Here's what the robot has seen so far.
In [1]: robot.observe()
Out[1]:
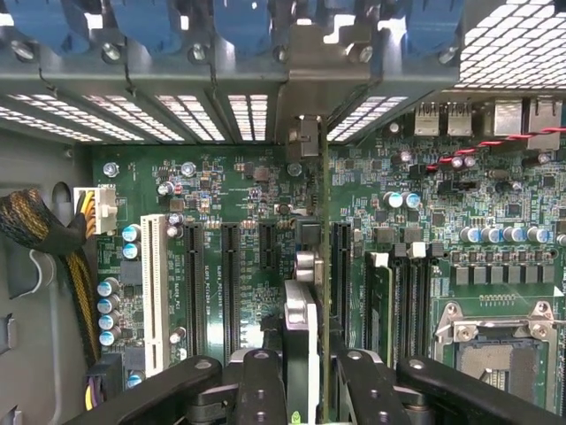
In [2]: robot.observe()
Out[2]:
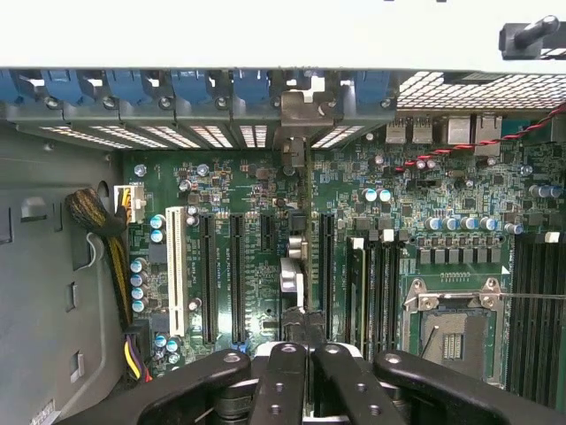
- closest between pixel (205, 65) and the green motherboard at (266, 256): pixel (205, 65)
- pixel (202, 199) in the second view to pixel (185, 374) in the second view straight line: 15.8 cm
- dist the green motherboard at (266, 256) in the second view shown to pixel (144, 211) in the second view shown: 8.9 cm
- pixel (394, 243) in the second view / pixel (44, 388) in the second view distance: 21.2 cm
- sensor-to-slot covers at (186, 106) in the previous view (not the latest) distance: 11.2 cm
